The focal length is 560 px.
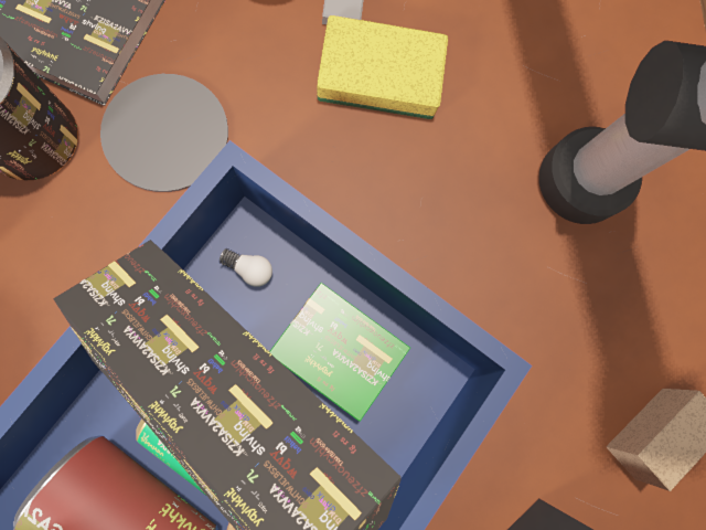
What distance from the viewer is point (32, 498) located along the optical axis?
1.115ft

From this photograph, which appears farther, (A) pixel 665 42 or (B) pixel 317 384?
(B) pixel 317 384

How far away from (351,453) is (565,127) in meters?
0.362

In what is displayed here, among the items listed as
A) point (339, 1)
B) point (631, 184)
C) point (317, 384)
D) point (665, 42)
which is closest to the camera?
point (665, 42)

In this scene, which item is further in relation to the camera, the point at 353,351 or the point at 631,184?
the point at 631,184

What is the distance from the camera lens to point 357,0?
487 millimetres

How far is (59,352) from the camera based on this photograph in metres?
0.358

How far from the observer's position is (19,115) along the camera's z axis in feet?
1.225

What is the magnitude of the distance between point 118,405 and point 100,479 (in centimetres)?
7.7

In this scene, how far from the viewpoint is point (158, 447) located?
366mm

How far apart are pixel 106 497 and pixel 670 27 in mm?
606

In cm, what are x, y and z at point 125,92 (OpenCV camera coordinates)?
(-19.0, -14.4, 46.6)

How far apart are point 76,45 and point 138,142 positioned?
91mm

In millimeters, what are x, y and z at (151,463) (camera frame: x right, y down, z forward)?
(-150, 148, 417)

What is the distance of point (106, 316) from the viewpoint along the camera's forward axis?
315 millimetres

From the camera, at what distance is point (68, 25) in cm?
45.5

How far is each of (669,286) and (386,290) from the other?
0.253 m

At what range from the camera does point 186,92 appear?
1.544 feet

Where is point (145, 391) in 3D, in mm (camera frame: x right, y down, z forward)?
(-107, 65, 288)

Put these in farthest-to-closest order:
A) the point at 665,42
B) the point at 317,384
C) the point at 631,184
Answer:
the point at 631,184 > the point at 317,384 > the point at 665,42

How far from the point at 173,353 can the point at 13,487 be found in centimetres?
21.6

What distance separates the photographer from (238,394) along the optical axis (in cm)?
28.9
